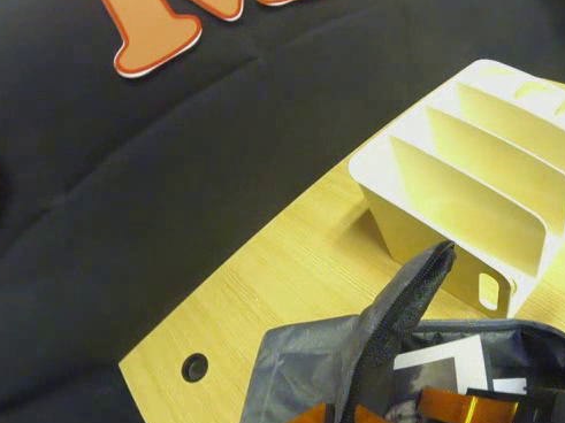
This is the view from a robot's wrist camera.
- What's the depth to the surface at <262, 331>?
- 52.9 cm
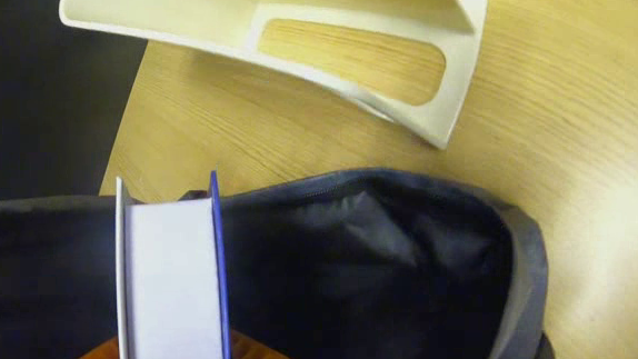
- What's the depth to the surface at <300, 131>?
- 30.3 cm
